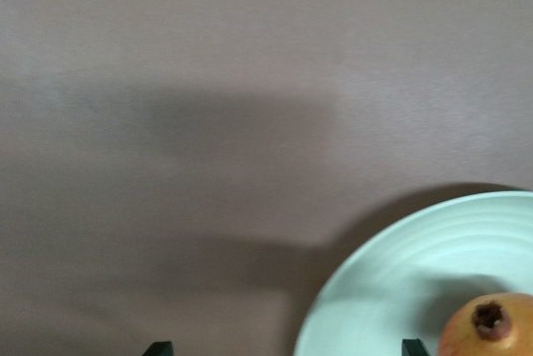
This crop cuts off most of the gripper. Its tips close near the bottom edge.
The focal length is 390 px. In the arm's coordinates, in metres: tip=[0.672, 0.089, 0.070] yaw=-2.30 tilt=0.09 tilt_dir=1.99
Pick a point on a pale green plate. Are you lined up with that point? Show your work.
Pale green plate: pixel (391, 315)
Where the gripper would land: (299, 282)
Error right in the picture ≈ 0.056 m
Error up in the picture ≈ -0.019 m
Picture right, in the arm's axes = (cos(yaw), sin(yaw)) = (cos(-2.30), sin(-2.30)) = (-0.666, -0.746)
Picture up, in the arm's axes = (-sin(yaw), cos(yaw)) = (0.746, -0.666)
Move = error right × picture right + error up × picture up = 0.056 × (-0.666, -0.746) + (-0.019) × (0.746, -0.666) = (-0.051, -0.029) m
Target = tip + move = (0.672, 0.089) + (-0.051, -0.029) = (0.621, 0.060) m
Distance to move = √((-0.051)² + (-0.029)²) = 0.059 m
Lined up (within 0.02 m)? 0.059 ≥ 0.02, so no
